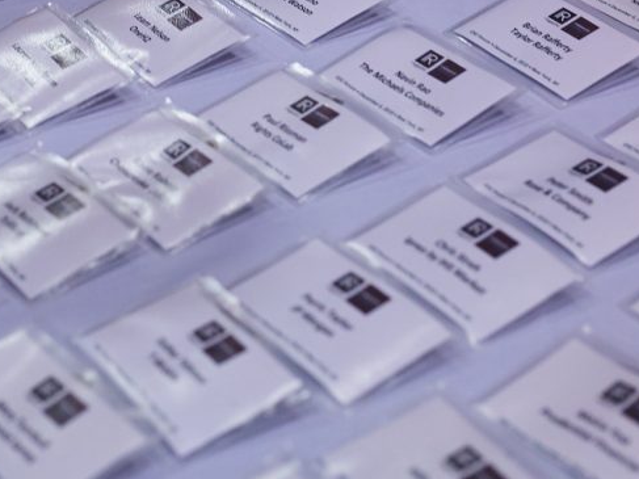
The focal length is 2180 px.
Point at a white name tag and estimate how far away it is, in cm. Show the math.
Pixel: (465, 261)
Edges: (365, 229), (556, 293)
Apparent size = √((556 - 365)² + (293 - 229)²) = 201 px
Real size ≈ 9.0 cm
Distance = focal length × real size / apparent size = 2180 × 9.0 / 201 = 97.6 cm
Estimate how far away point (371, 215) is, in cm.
101.2
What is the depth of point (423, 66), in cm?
109.1
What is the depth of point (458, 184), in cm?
102.3
